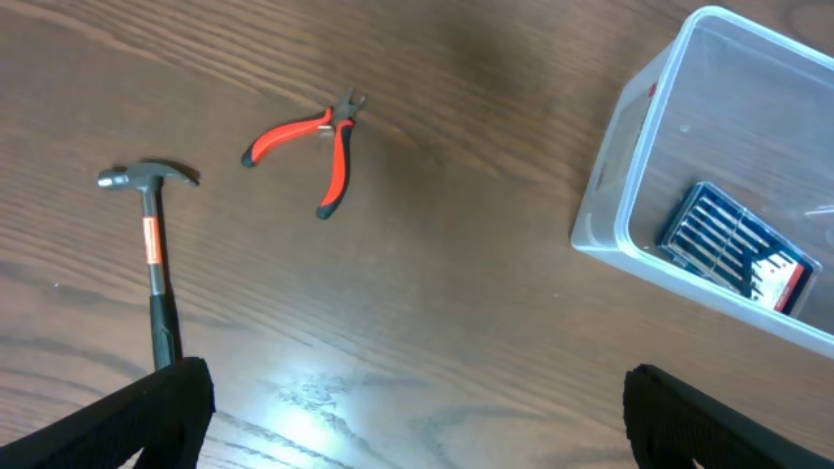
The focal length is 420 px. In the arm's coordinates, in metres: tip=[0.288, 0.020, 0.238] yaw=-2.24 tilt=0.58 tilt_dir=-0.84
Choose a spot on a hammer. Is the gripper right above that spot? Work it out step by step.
Hammer: at (154, 248)
Spot straight below the gripper: (381, 312)
Error right in the image ≈ -0.175 m
Error up in the image ≈ 0.048 m
Image right, in the arm's axes = (cos(yaw), sin(yaw)) = (cos(-2.24), sin(-2.24)) = (-0.620, -0.784)
Image up, in the arm's axes = (-sin(yaw), cos(yaw)) = (0.784, -0.620)
Move = error right × image right + error up × image up = -0.175 × (-0.620, -0.784) + 0.048 × (0.784, -0.620) = (0.146, 0.107) m
New position = tip + move = (0.288, 0.020) + (0.146, 0.107) = (0.434, 0.127) m
Distance to move = √(0.146² + 0.107²) = 0.181 m
Lined up (within 0.02 m)? 0.181 ≥ 0.02, so no
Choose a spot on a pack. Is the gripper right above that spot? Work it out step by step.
Pack: at (730, 245)
Spot straight below the gripper: (381, 312)
Error right in the image ≈ 0.294 m
Error up in the image ≈ 0.059 m
Image right, in the arm's axes = (cos(yaw), sin(yaw)) = (cos(-2.24), sin(-2.24)) = (-0.620, -0.784)
Image up, in the arm's axes = (-sin(yaw), cos(yaw)) = (0.784, -0.620)
Move = error right × image right + error up × image up = 0.294 × (-0.620, -0.784) + 0.059 × (0.784, -0.620) = (-0.136, -0.267) m
New position = tip + move = (0.288, 0.020) + (-0.136, -0.267) = (0.152, -0.247) m
Distance to move = √((-0.136)² + (-0.267)²) = 0.300 m
Lined up (within 0.02 m)? 0.300 ≥ 0.02, so no
